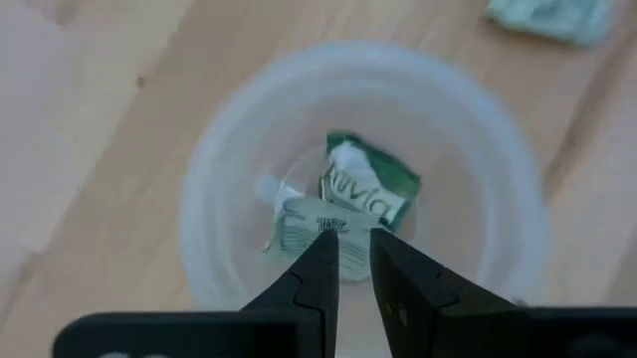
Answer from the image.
Along the gripper's pointing direction, would the green packet at column 368, row 183 lie beyond a 5 centimetres advance?
no

From the wrist camera, does the green packet at column 368, row 183 show up left or right of the gripper?
Right, no doubt.

Vertical offset of the green packet at column 368, row 183 w.r.t. gripper axis, tool frame.
Looks like 0.7 centimetres up.

